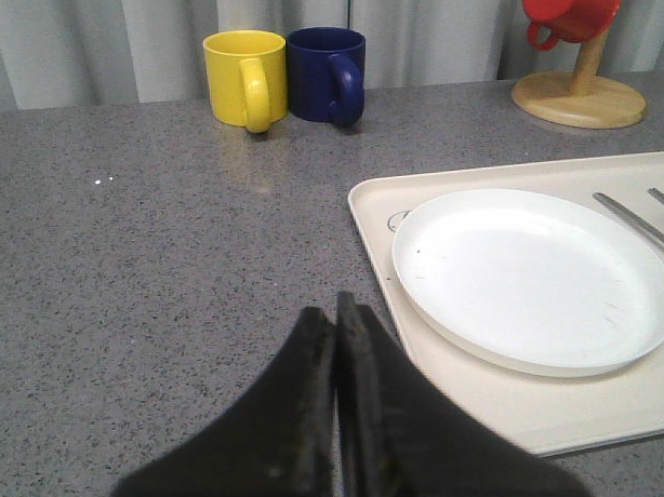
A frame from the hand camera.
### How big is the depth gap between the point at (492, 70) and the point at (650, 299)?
Depth difference is 13.2in.

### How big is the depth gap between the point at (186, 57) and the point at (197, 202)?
Depth difference is 6.3in.

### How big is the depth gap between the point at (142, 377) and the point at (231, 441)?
Depth difference is 9.8in.

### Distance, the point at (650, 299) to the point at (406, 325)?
Estimated: 6.4in.

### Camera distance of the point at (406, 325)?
Looks like 13.6in.

